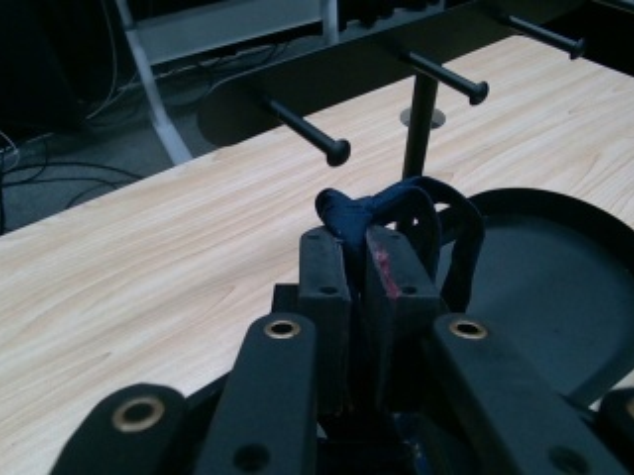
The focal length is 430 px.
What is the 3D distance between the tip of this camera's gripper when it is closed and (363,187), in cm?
29.3

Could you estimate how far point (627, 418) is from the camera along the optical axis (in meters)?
0.055

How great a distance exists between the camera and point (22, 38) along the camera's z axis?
1210 mm

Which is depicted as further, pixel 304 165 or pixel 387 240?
pixel 304 165

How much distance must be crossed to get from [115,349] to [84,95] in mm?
1666

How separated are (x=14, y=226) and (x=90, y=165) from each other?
31.9 cm

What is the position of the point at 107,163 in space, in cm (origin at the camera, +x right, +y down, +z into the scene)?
(-73.2, -26.0, 148.2)

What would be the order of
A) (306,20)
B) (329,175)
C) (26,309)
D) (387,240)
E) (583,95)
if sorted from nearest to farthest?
(387,240) → (26,309) → (329,175) → (583,95) → (306,20)

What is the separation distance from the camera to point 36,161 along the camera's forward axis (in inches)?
59.35

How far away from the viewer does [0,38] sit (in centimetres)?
123.7

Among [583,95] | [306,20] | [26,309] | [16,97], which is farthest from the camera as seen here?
[306,20]

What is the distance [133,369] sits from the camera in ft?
0.941

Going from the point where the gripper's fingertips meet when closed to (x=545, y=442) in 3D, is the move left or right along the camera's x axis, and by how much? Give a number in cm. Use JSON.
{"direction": "right", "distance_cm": 1.9}

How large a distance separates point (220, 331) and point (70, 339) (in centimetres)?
11.0

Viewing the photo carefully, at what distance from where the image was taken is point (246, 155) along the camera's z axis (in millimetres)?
440

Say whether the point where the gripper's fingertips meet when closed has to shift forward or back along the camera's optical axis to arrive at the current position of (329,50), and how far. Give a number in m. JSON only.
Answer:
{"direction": "forward", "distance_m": 0.039}

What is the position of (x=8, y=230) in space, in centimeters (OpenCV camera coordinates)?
(-94.3, -2.1, 128.5)

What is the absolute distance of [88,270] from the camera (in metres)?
0.347

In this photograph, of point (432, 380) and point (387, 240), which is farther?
point (387, 240)

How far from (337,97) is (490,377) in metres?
0.131

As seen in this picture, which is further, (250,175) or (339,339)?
(250,175)

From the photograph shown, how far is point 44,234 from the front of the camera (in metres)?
0.376

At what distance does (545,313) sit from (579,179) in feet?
0.538

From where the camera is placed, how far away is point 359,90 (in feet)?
0.565

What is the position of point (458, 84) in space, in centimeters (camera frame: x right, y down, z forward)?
(5.2, -5.6, 15.8)

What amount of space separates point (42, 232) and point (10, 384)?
0.481ft

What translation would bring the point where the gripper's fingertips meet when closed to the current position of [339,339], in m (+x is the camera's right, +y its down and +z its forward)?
(-0.003, 0.011, -0.036)
